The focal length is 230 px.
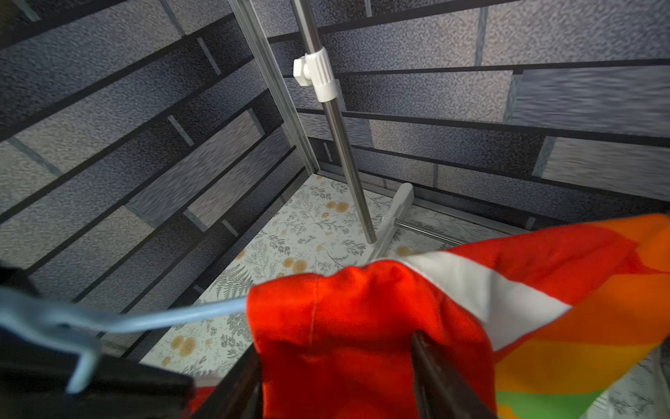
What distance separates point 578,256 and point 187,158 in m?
0.67

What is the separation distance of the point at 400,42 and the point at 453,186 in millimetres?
314

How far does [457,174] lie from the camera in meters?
0.53

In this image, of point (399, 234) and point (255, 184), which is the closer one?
point (399, 234)

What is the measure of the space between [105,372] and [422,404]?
0.364 feet

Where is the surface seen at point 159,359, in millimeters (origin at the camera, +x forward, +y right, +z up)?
(548, -418, -324)

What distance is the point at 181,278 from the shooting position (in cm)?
63.2

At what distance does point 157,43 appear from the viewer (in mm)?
463

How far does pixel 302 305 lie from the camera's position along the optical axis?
0.277ft

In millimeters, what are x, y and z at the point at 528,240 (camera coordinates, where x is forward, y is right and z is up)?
(96, 78, -11)

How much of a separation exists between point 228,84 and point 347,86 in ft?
0.98

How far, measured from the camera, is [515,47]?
1.103 feet

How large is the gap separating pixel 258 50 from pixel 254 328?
0.69 metres

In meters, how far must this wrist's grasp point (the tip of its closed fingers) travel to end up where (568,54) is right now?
0.45

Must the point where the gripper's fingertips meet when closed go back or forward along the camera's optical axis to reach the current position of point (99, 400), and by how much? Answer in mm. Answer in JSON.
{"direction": "back", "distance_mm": 18}

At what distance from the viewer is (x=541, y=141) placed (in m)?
0.39

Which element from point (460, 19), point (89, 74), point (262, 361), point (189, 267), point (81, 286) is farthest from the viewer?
point (189, 267)

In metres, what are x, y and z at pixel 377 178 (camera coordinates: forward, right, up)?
(0.705, 0.118, 0.092)

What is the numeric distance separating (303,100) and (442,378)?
0.71 meters

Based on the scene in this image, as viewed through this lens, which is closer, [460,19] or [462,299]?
[462,299]

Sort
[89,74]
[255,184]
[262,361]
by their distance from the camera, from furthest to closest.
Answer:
[255,184]
[89,74]
[262,361]

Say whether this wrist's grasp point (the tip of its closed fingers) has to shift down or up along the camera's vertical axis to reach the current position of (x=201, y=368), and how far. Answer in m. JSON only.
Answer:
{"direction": "down", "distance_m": 0.266}

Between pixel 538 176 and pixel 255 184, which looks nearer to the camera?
pixel 538 176

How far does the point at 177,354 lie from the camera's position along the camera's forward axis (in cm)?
54.3

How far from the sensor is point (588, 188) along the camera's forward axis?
39.7 cm

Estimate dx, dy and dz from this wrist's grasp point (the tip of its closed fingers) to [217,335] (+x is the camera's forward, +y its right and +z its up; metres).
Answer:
(0.449, -0.282, -0.219)

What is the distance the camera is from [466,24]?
351mm
